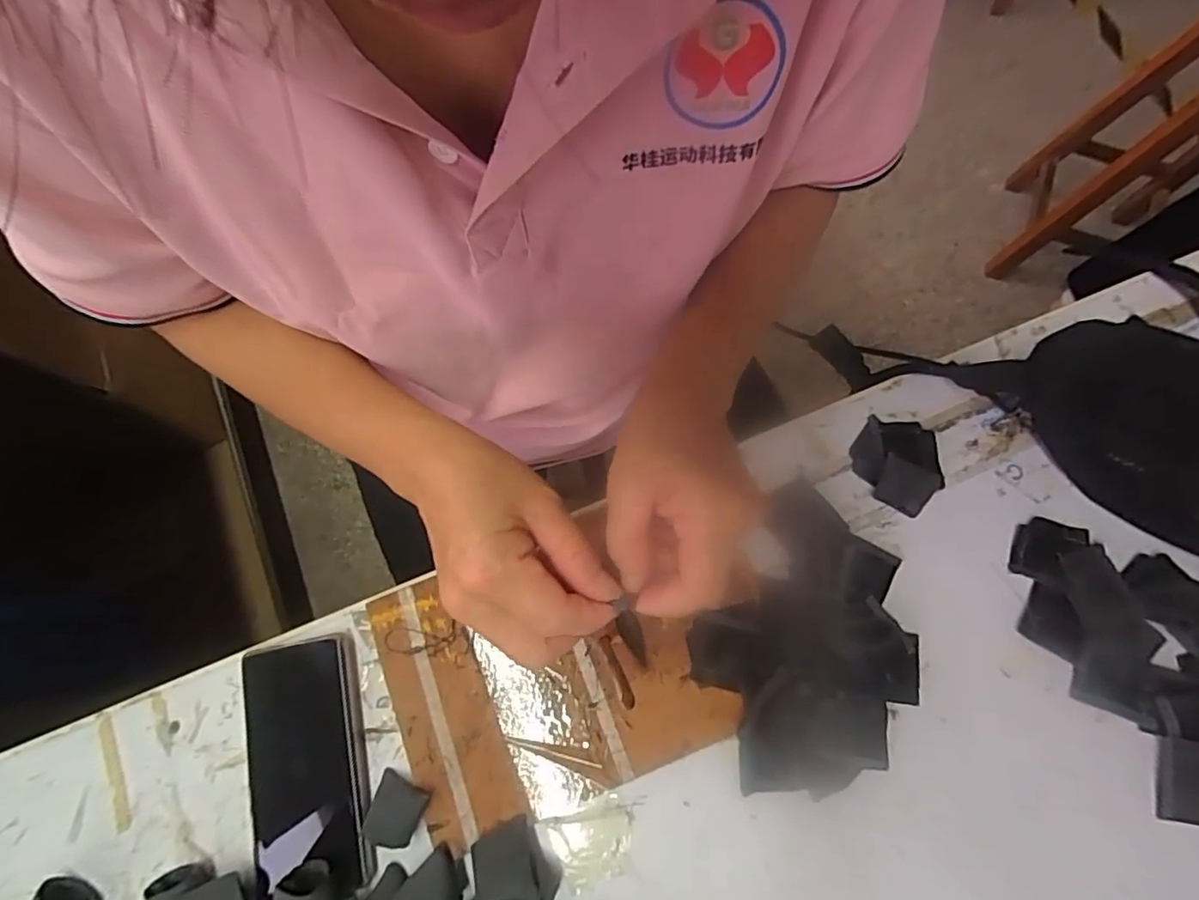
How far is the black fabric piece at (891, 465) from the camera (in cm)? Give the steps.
Endpoints: (857, 436), (943, 488)
True size ≈ 7.7 cm
Size in pixels = √((943 - 857)² + (488 - 436)²) = 100 px
Focal length ≈ 580 px
Depth = focal length · true size / size in pixels = 580 · 7.7 / 100 = 44.7 cm
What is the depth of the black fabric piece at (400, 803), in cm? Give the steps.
Endpoints: (406, 777), (376, 847)
True size ≈ 4.9 cm
Size in pixels = √((406 - 376)² + (847 - 777)²) = 76 px
Depth = focal length · true size / size in pixels = 580 · 4.9 / 76 = 37.4 cm
